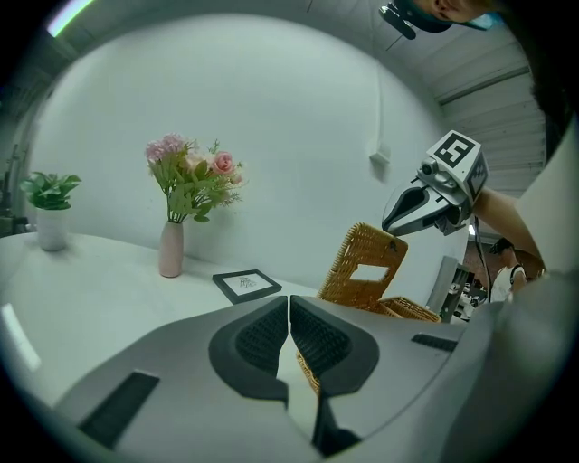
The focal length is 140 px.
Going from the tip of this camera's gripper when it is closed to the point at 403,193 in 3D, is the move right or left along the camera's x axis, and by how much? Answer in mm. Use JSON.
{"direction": "right", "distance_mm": 187}

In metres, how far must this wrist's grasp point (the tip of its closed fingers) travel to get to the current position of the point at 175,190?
0.304

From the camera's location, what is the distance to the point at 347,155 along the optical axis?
0.475 meters

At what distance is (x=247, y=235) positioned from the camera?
42.8cm

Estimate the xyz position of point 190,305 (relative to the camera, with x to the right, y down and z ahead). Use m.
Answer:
(-0.189, 0.143, 0.209)

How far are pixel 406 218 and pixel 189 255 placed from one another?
0.562 metres

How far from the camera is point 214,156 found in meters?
0.211

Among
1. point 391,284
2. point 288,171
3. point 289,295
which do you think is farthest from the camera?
point 391,284

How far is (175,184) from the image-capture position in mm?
228

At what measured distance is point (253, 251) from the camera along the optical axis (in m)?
0.438

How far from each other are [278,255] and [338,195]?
309mm

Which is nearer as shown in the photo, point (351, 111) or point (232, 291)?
point (232, 291)

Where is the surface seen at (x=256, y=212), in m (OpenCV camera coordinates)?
(-0.105, -0.059, 0.427)

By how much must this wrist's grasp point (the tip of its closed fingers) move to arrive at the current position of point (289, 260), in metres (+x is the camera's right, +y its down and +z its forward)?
(-0.006, 0.052, 0.358)

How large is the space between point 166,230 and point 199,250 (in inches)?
6.61

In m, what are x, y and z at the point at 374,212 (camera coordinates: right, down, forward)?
(0.362, -0.080, 0.529)

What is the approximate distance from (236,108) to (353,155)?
1.556ft

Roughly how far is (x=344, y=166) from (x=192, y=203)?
50.9cm

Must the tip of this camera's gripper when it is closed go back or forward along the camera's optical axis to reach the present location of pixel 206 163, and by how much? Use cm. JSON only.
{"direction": "forward", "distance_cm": 12.3}

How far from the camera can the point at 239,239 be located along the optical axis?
42.4 centimetres

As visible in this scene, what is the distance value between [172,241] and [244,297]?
20.8cm

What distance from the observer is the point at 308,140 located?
17.13 inches

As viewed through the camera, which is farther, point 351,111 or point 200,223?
point 351,111

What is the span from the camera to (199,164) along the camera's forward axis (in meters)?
0.229

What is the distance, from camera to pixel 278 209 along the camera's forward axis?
44.0cm

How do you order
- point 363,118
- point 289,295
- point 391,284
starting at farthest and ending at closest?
point 391,284, point 363,118, point 289,295

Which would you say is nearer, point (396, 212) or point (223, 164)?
point (396, 212)
